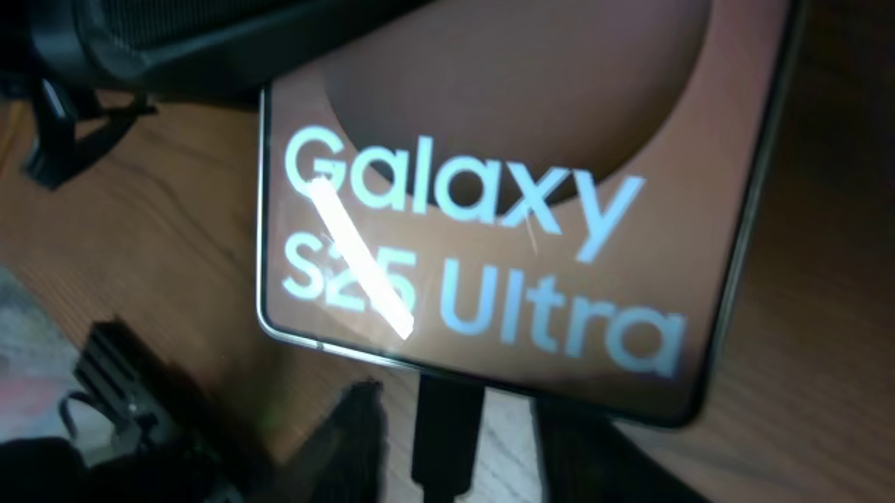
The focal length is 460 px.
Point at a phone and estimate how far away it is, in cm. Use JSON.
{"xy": [518, 148], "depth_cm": 6.7}
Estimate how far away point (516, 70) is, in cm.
6.6
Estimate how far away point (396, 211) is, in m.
0.072
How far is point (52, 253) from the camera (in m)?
0.543
